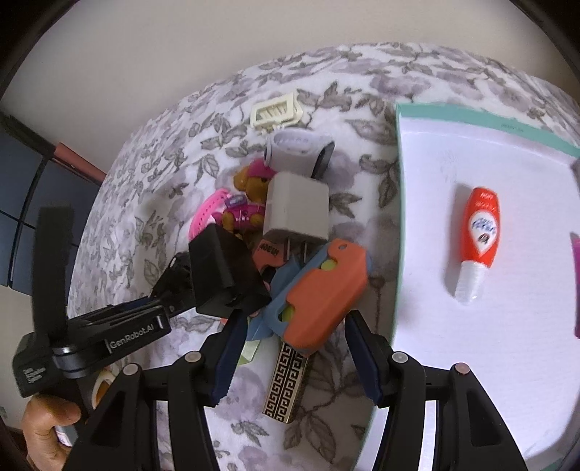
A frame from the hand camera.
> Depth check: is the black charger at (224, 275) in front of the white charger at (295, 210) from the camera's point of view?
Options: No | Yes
Yes
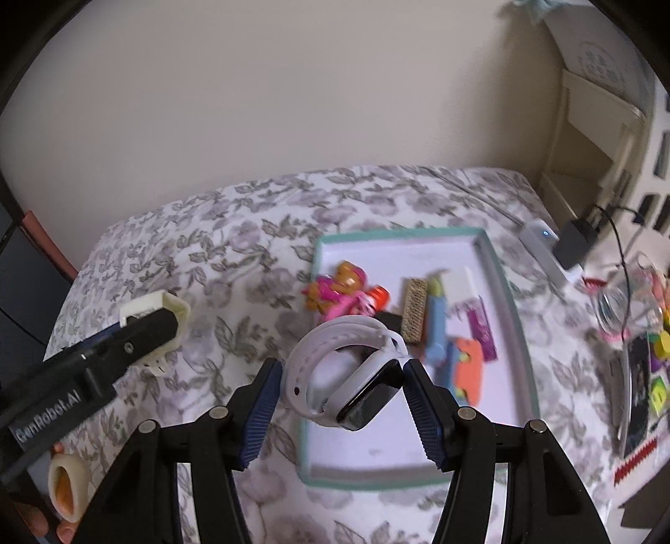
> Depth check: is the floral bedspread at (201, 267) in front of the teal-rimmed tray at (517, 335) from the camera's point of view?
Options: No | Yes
No
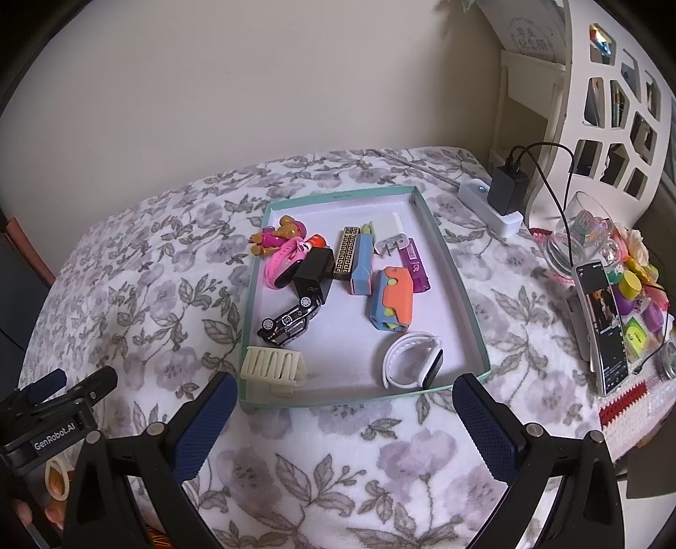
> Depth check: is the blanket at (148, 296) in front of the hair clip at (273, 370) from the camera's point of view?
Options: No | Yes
No
